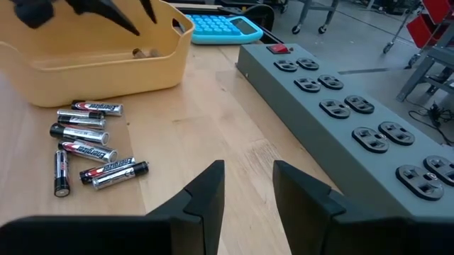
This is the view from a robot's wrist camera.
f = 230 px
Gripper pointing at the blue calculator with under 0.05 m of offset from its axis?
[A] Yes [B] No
[B] No
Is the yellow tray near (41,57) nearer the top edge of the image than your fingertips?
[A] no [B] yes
[B] yes
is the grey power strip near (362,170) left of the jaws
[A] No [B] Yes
[A] No
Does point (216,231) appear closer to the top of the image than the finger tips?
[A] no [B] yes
[A] no
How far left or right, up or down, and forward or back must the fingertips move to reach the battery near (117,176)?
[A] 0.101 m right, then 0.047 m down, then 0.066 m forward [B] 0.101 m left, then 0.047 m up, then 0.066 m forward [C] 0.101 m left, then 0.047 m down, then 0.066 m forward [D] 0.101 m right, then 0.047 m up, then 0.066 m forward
[C] 0.101 m left, then 0.047 m down, then 0.066 m forward
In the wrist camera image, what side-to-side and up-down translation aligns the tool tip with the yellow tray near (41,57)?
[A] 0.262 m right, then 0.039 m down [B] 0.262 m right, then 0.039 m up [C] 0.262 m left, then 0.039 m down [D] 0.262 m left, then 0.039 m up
[D] 0.262 m left, then 0.039 m up
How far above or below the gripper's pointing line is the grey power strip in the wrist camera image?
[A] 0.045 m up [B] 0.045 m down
[B] 0.045 m down
